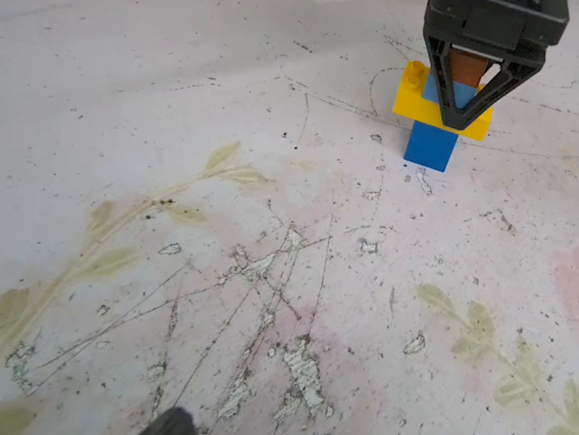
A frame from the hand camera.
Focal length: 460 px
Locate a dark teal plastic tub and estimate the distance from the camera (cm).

I can't tell, because I don't see any dark teal plastic tub.

